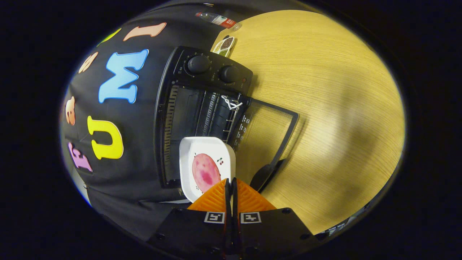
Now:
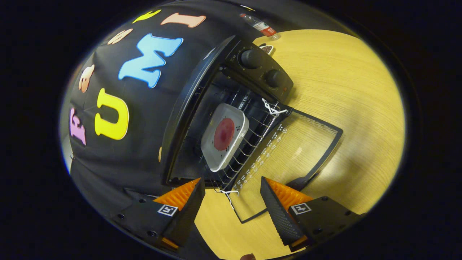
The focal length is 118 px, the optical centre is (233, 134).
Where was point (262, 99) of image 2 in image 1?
[222, 96]
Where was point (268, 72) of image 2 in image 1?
[220, 71]
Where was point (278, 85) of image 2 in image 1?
[232, 80]
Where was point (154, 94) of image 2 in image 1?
[137, 107]
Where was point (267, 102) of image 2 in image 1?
[227, 97]
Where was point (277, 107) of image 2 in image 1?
[236, 101]
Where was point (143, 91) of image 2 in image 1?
[126, 108]
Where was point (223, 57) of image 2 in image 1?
[171, 72]
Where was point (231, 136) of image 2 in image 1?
moved
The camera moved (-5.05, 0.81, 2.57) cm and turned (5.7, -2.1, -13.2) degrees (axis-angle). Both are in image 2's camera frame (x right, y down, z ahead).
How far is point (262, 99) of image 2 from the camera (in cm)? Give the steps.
Match in image 1: (222, 96)
Lens distortion: too large to triangulate
Depth by eye ≈ 20.6 cm
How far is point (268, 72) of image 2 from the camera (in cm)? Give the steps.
Match in image 1: (220, 71)
Lens distortion: too large to triangulate
Depth by eye ≈ 17.1 cm
